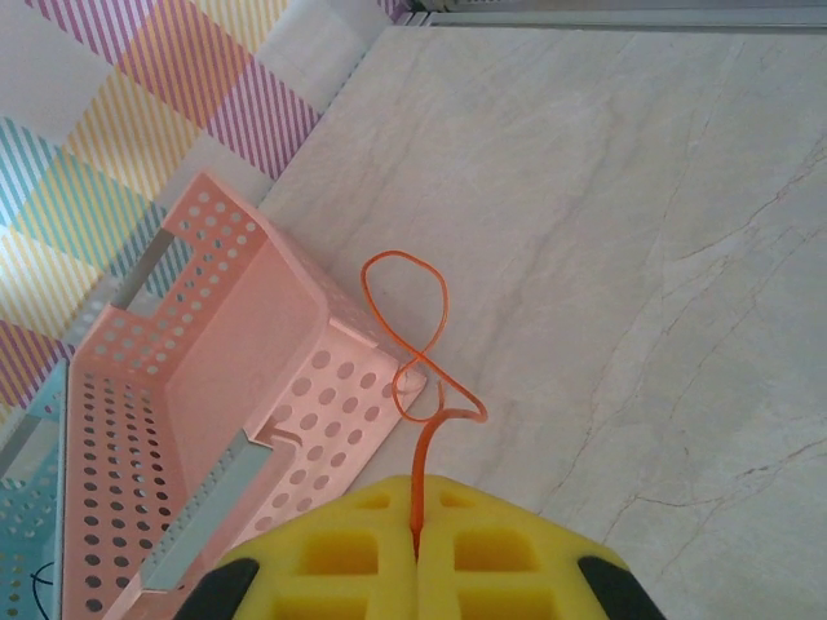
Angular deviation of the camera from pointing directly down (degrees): 49 degrees
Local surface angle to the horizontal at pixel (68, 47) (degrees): 89 degrees
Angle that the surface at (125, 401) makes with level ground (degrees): 87 degrees
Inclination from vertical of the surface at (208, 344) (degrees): 89 degrees
